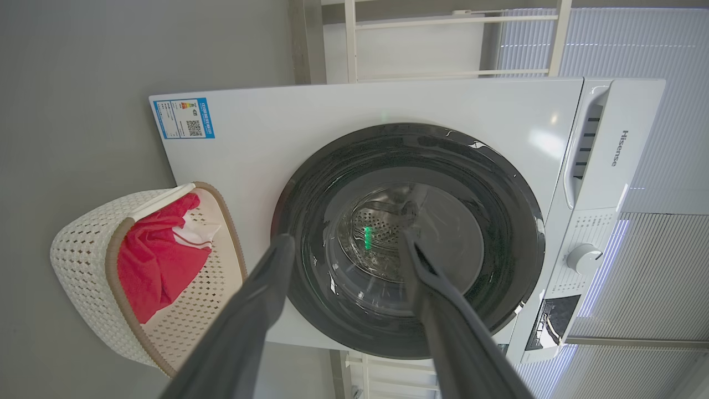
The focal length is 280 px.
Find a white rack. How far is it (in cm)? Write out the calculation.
Position in the image: (562, 15)
Edge pixels: (346, 41), (565, 41)
Size in the image = 565 - 346 = 219 px
Actual size ≈ 71.9 cm
Distance from the camera = focal length * actual size / size in the image = 280 * 71.9 / 219 = 91.9 cm
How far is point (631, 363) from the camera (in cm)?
131.0
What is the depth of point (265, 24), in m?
0.816
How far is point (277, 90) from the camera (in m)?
0.404
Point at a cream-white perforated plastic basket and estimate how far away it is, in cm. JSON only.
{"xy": [188, 319], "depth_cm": 49.3}
